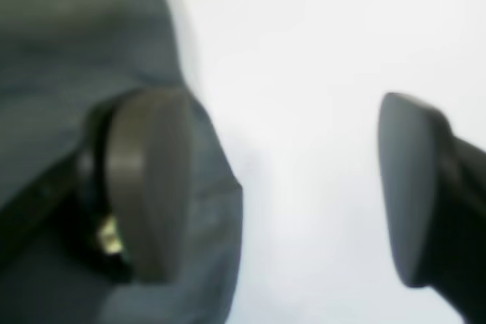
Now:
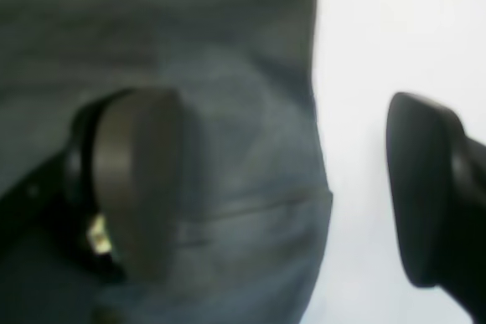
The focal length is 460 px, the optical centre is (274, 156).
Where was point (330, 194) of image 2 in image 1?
[240, 187]
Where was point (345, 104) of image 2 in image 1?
[236, 109]
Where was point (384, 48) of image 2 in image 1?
[262, 58]
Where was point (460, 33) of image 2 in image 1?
[333, 37]
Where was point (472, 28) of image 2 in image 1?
[344, 32]
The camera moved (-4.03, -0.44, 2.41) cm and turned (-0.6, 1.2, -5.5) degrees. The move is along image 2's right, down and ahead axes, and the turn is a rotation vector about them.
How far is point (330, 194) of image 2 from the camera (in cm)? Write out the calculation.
Match in image 1: (240, 187)
Lens distortion: small
Without the rotation = (240, 187) rotated by (0.6, -1.2, 5.5) degrees = (228, 178)
Shift in x = 228 - 330 = -102 px
Pixels from centre = 228 - 274 = -46 px
Depth = (focal length * move right - pixels from centre * move ahead) / shift = (460 * (-4.03) - (-46) * 2.41) / (-102) = (-1853.8 - (-110.86)) / (-102) = -1742.94 / (-102) = 17.1 cm
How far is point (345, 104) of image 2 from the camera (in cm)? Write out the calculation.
Match in image 1: (236, 109)
Lens distortion: small
Without the rotation = (236, 109) rotated by (0.6, -1.2, 5.5) degrees = (231, 100)
Shift in x = 231 - 345 = -114 px
Pixels from centre = 231 - 274 = -43 px
Depth = (focal length * move right - pixels from centre * move ahead) / shift = (460 * (-4.03) - (-43) * 2.41) / (-114) = (-1853.8 - (-103.63)) / (-114) = -1750.17 / (-114) = 15.4 cm
